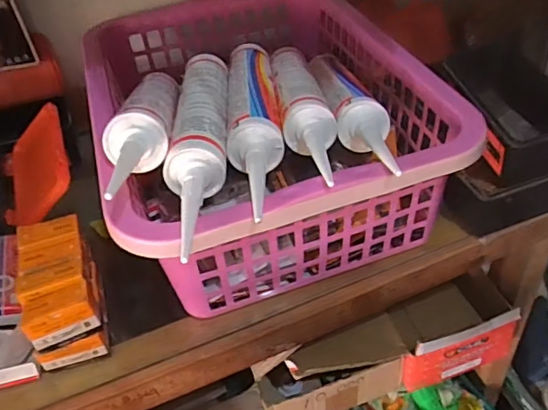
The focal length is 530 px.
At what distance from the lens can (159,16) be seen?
2.213ft

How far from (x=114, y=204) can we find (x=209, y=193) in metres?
0.07

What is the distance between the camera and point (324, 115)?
454 millimetres

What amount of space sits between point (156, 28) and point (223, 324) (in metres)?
0.40

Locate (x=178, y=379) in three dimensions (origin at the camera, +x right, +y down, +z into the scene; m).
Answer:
(-0.082, 0.150, 0.465)

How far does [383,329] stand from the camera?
25.36 inches

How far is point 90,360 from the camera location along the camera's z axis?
0.46 meters

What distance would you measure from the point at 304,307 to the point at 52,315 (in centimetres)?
21.1

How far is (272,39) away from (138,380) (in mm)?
473

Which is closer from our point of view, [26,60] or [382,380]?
[26,60]

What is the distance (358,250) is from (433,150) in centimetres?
11.9

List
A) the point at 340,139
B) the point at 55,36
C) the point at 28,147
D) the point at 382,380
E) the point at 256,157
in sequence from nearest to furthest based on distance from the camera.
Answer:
the point at 256,157 < the point at 340,139 < the point at 28,147 < the point at 55,36 < the point at 382,380

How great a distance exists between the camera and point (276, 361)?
59.8cm

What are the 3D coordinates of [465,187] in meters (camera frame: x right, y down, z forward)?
(0.181, -0.017, 0.490)

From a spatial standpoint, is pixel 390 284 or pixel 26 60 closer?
pixel 390 284

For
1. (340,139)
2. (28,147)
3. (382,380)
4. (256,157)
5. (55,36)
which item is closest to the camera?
(256,157)

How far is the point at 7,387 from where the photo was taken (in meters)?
0.46

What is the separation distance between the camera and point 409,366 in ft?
2.14

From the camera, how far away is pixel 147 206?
508mm

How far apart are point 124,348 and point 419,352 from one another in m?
0.34

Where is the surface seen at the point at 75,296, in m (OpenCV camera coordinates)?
(-0.157, 0.072, 0.429)

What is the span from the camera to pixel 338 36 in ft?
2.12

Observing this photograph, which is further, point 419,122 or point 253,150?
point 419,122
